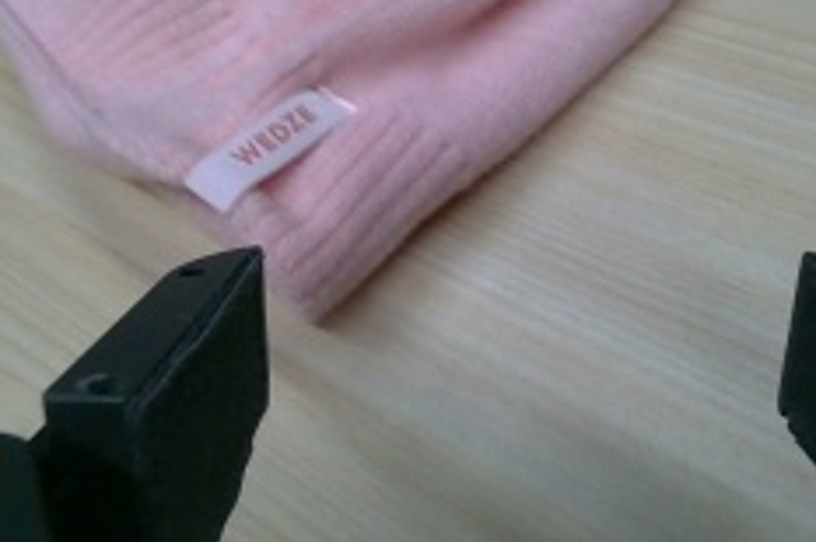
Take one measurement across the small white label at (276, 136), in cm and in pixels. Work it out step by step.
Actual size ≈ 3.4 cm
Edge pixels: (202, 195), (331, 94)
Size in pixels = √((331 - 202)² + (195 - 94)²) = 164 px
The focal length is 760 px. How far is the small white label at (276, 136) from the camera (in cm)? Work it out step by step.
Distance from the camera = focal length · actual size / size in pixels = 760 · 3.4 / 164 = 15.8 cm
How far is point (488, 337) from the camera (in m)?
0.14
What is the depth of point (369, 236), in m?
0.15
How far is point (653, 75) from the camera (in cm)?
17.4
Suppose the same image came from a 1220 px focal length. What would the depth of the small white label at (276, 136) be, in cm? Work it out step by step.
Distance from the camera = focal length · actual size / size in pixels = 1220 · 3.4 / 164 = 25.3 cm
